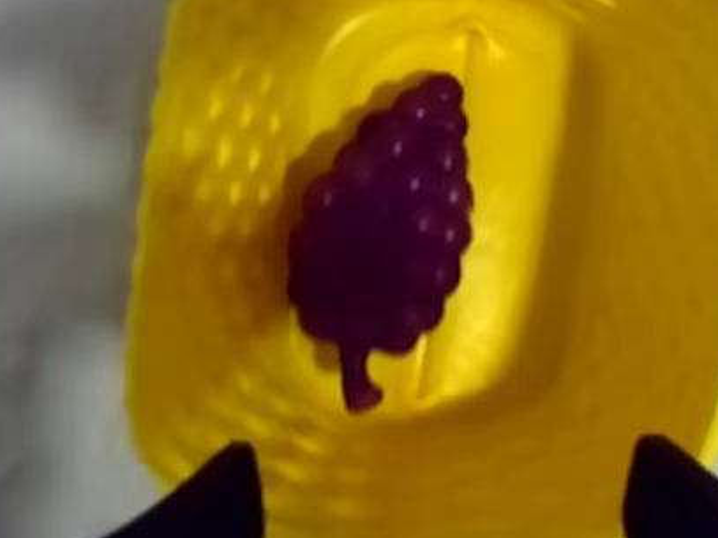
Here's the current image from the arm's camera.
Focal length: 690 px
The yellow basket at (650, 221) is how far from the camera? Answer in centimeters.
25.3 cm
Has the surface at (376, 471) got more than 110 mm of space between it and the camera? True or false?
True
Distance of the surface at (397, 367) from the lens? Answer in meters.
0.294 m
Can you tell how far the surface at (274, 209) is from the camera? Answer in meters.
0.274 m
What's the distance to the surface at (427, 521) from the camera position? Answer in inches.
9.4 in
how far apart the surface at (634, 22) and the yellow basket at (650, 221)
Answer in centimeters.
8.0 cm
